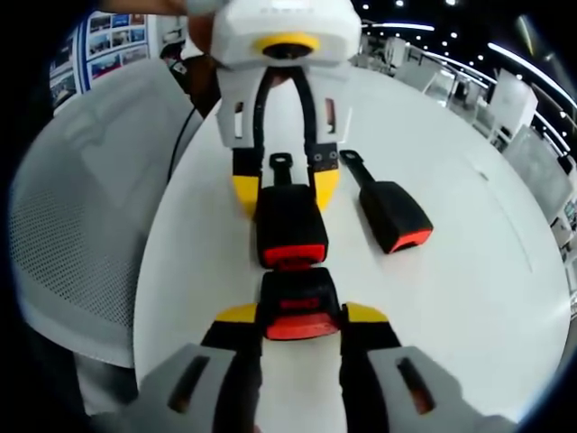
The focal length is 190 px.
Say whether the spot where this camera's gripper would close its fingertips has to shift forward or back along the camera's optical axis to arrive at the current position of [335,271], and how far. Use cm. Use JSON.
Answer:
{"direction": "forward", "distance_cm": 2.0}

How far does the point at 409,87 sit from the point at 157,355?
154.8cm

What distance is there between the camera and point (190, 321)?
0.11m

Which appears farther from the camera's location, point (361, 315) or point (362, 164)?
point (362, 164)

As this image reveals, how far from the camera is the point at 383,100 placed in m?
0.48

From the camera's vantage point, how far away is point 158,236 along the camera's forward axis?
0.16 metres

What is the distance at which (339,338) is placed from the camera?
4.46 inches

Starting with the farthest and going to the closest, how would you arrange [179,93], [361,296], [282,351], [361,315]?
[179,93], [361,296], [282,351], [361,315]

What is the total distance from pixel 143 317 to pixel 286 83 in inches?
26.73

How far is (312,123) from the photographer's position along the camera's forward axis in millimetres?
128

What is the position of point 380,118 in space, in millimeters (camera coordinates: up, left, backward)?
(231, -195, -357)

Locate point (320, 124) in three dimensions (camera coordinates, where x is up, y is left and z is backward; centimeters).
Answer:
(7.0, -1.9, -12.6)

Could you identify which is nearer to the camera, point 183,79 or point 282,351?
point 282,351

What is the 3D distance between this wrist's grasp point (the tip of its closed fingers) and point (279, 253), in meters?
0.04

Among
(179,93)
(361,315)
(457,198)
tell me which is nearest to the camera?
(361,315)

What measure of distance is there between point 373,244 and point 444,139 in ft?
1.44

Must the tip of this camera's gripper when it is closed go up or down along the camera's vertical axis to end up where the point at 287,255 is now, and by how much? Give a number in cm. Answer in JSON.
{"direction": "up", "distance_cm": 3.8}

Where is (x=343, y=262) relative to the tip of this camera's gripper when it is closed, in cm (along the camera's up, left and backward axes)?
(2.8, -3.5, -2.5)

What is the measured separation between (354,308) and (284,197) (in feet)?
0.33

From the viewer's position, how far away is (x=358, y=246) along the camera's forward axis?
160mm

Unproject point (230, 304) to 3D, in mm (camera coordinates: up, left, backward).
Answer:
(-62, 48, -126)

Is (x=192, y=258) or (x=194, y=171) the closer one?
(x=192, y=258)

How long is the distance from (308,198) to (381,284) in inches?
3.72

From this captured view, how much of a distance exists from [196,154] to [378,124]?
0.34 metres

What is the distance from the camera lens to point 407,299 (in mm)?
129

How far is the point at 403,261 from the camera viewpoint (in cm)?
15.1

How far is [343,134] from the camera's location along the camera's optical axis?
0.13m
